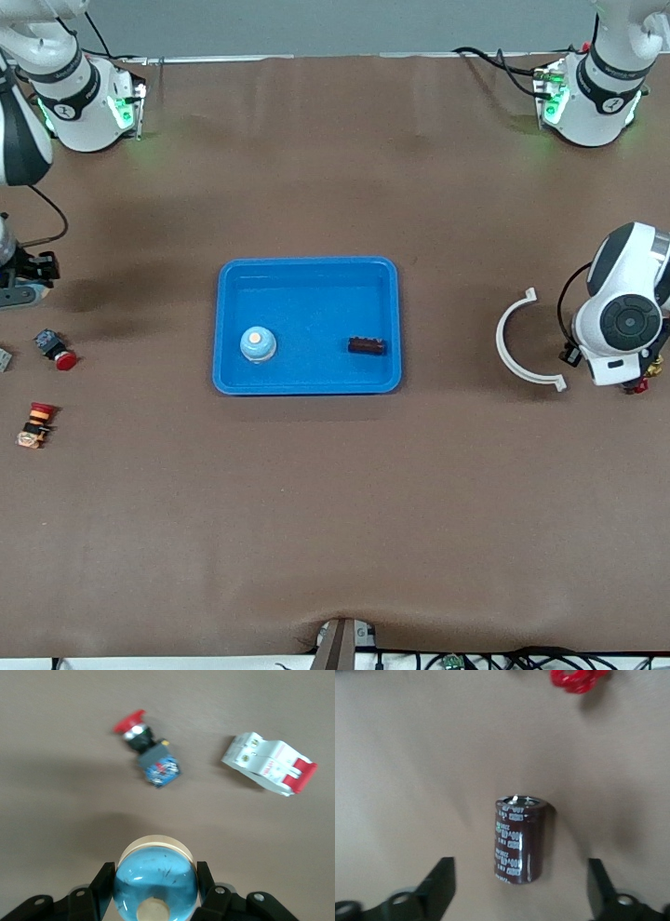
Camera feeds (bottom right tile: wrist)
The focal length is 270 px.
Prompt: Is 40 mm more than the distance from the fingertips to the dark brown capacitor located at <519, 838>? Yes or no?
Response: Yes.

